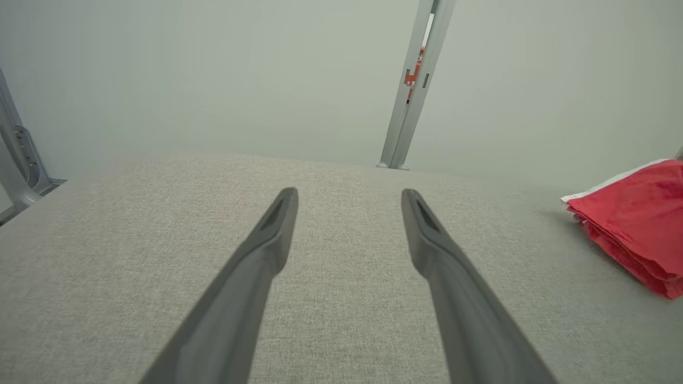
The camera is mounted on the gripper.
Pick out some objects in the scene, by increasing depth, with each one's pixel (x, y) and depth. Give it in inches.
grey metal frame: [443, 12], 23.0 in
grey metal frame: [400, 106], 27.2 in

